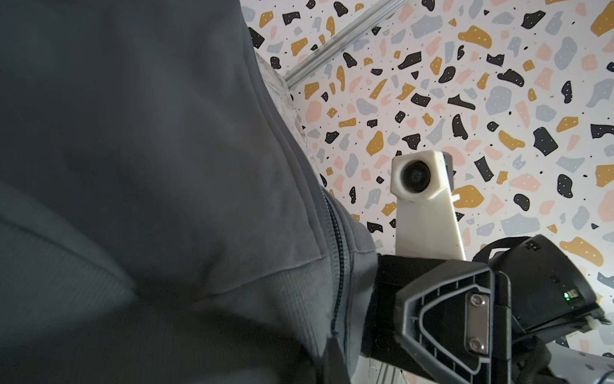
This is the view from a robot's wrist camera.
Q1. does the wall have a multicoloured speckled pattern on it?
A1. Yes, it does

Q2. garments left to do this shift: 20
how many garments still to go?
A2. There are 20 garments left to do this shift.

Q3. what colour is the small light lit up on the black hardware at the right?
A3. Green

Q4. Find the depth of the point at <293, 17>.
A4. Roughly 61.5 centimeters

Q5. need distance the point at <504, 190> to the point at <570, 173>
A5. Roughly 12.5 centimeters

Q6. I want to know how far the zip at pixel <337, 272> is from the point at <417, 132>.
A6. Roughly 62.0 centimeters

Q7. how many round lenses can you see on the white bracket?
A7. There is one round lens on the white bracket.

